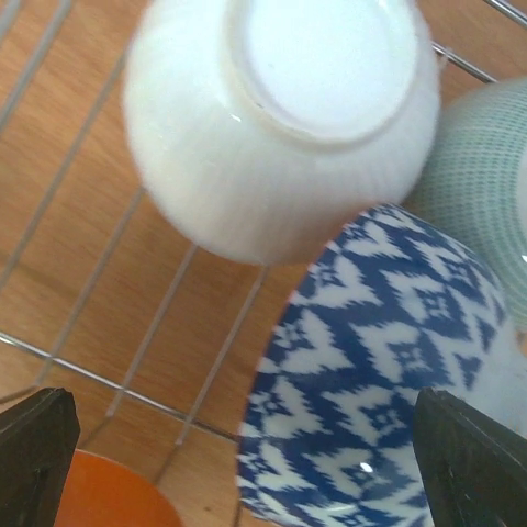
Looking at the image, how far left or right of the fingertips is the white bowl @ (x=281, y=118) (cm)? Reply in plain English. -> Probably 0.9 centimeters right.
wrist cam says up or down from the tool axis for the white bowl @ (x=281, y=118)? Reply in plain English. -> It has to go up to point at the white bowl @ (x=281, y=118).
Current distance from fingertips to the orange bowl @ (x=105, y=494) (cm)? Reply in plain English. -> roughly 4.4 centimeters
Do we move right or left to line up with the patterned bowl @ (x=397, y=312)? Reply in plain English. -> Looks like right.
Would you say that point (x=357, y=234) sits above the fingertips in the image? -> Yes.
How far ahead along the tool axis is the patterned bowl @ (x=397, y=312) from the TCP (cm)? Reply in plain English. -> It's 1.7 centimeters.
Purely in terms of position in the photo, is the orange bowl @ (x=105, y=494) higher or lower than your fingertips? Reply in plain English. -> The orange bowl @ (x=105, y=494) is lower in the photo.
